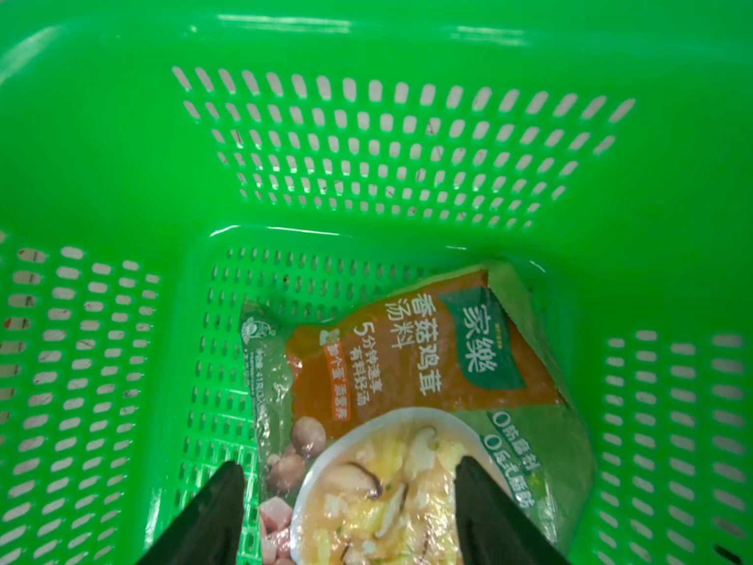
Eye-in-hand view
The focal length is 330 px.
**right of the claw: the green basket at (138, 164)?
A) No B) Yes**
A)

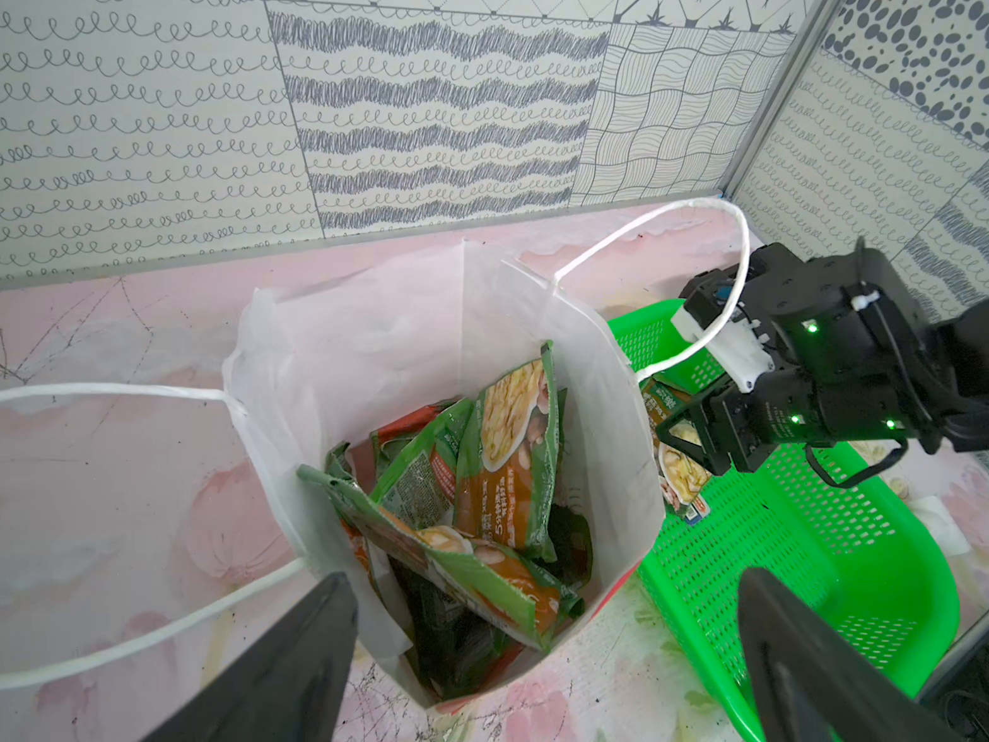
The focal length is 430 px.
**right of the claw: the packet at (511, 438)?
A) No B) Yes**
A)

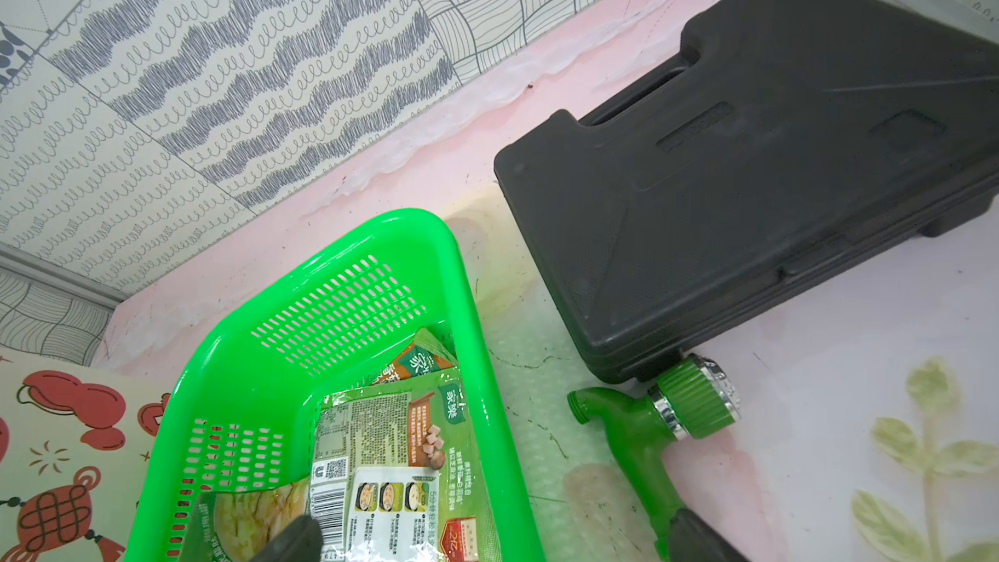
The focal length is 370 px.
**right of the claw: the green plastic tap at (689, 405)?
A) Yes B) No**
A)

